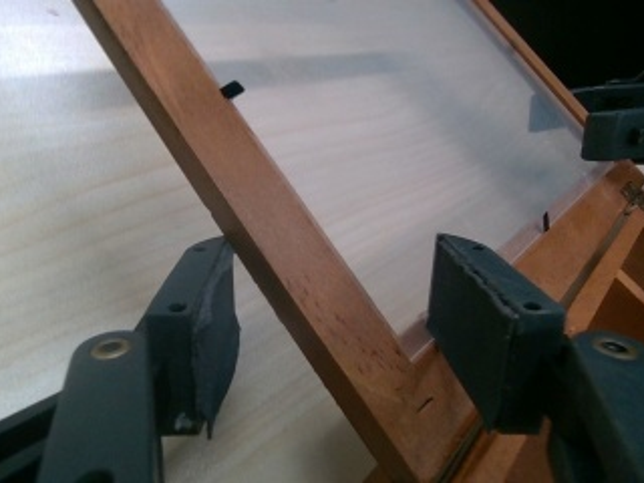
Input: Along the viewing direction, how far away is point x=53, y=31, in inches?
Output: Roughly 7.1 inches.
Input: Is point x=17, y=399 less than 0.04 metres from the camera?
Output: No.
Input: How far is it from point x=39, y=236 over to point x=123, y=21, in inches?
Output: Roughly 2.8 inches.
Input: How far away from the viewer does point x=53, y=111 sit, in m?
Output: Roughly 0.155 metres.
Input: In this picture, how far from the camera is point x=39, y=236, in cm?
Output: Roughly 12.5 centimetres.
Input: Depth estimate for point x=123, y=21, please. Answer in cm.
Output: Roughly 9.4 centimetres.
